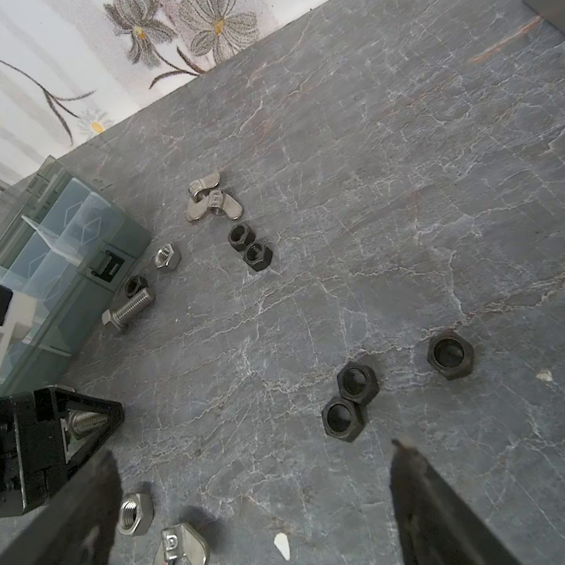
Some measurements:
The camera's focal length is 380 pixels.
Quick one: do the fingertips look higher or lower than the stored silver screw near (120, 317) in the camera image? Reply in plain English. In the camera image, the fingertips appear lower than the stored silver screw near (120, 317).
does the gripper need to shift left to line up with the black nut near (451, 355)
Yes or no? no
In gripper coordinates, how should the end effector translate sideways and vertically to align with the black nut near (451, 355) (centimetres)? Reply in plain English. To line the gripper up with the black nut near (451, 355) in its own frame, it should move 11.0 centimetres to the right and 5.2 centimetres down.
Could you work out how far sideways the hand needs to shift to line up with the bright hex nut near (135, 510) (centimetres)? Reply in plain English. Seen from the wrist camera, the bright hex nut near (135, 510) is offset from the fingertips by 8.4 centimetres to the left.
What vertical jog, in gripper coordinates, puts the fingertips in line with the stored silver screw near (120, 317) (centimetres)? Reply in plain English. The up/down move of the end effector in its own frame that lines it up with the stored silver screw near (120, 317) is 12.8 centimetres down.
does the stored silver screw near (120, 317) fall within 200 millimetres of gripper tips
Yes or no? no
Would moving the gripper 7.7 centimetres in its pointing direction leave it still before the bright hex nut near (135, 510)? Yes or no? yes
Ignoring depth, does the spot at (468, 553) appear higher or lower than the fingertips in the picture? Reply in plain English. In the picture, the spot at (468, 553) appears lower than the fingertips.
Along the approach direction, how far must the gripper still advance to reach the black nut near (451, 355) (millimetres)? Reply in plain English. Along the gripper's pointing direction, the black nut near (451, 355) lies ahead of the fingertips by 100 millimetres.
